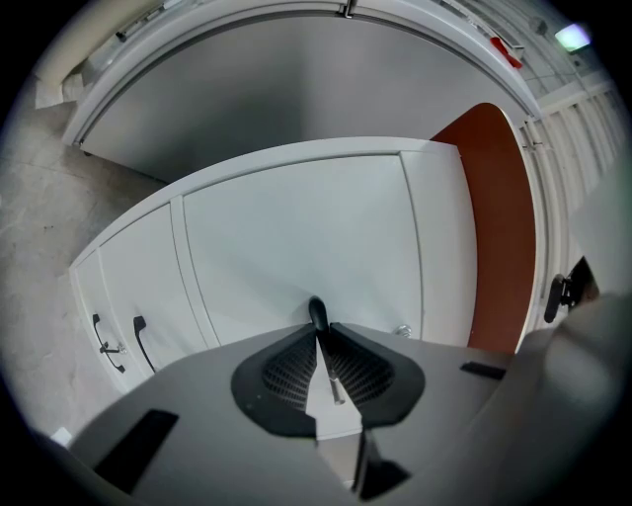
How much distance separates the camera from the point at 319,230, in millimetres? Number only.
96
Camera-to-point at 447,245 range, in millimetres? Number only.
104
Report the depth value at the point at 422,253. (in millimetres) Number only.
115
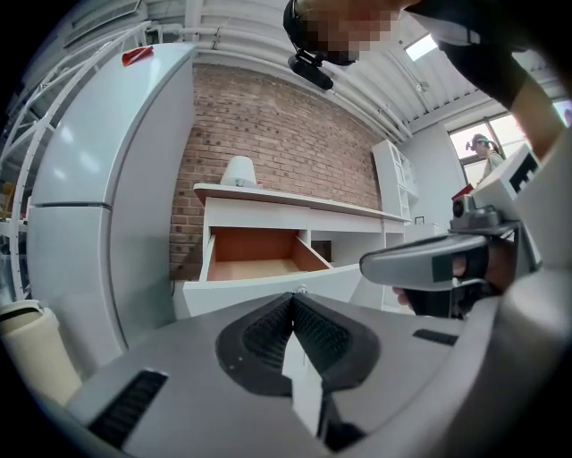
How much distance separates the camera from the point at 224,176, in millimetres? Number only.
674
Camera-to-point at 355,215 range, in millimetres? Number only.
568
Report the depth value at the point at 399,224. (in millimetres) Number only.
757
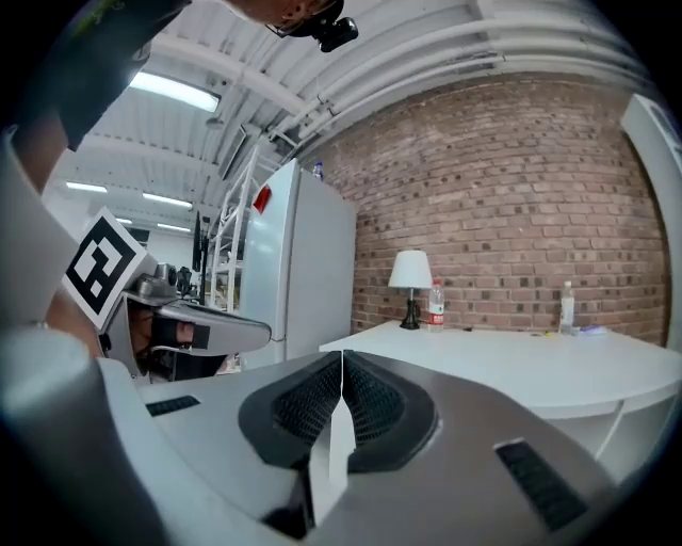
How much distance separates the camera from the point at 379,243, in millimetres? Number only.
1019
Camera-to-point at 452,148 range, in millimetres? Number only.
730
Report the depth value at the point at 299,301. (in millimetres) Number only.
702
